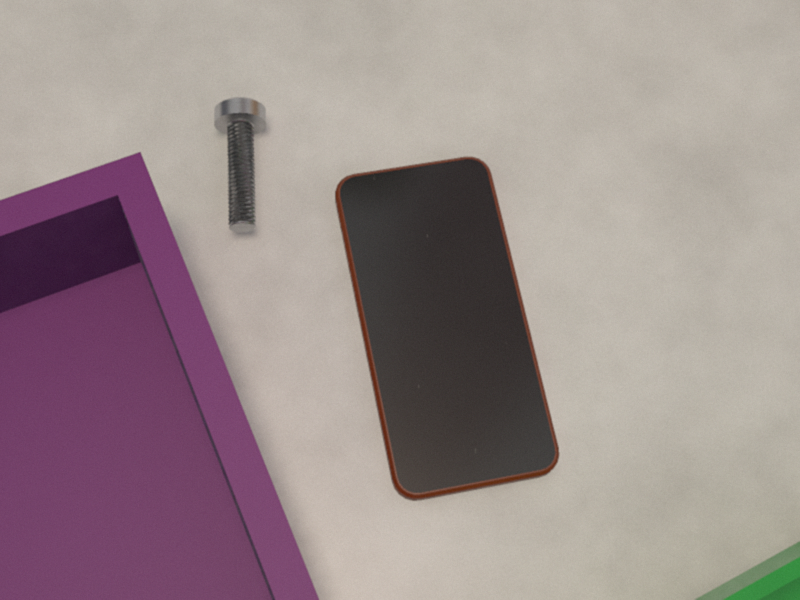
- distance the phone at 444,329 to the bolt at 241,156: 115 mm
- the spot at pixel 118,375 depth (from camera): 521 mm
- depth reading for the bolt at 241,156: 542 mm
- the spot at pixel 709,362 depth estimate: 546 mm
- how much farther the spot at pixel 420,247 is than the spot at pixel 23,216: 80 mm
